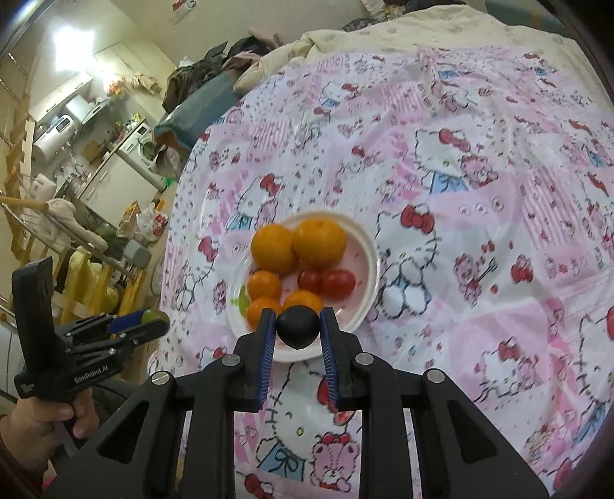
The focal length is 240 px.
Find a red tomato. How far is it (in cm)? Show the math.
Pixel: (340, 281)
Opposite edges: (321, 284), (355, 284)
Span in pixels = 355 - 321 = 34 px
True span ≈ 3.7 cm
Distance from the camera = focal length × true span / span in pixels = 240 × 3.7 / 34 = 26.1 cm
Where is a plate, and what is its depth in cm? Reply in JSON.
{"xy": [361, 258], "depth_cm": 26.3}
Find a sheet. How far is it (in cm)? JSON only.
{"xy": [472, 162], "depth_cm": 23.1}
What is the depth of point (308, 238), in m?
0.262
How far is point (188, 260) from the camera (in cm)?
39.1
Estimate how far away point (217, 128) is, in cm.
51.8
